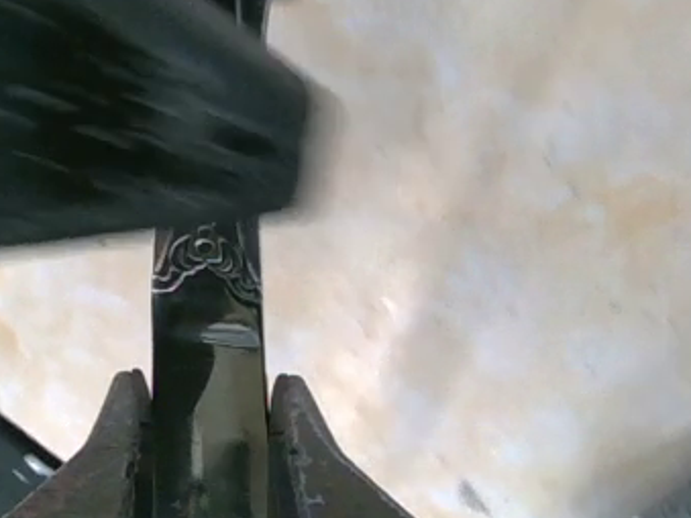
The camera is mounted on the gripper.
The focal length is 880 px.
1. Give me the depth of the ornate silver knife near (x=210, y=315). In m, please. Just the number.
0.106
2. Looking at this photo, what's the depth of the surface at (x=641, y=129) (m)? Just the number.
0.253
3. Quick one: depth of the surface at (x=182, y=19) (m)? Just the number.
0.065
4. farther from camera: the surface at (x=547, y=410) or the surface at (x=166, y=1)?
surface at (x=547, y=410)
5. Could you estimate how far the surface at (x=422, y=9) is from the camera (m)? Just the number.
0.262
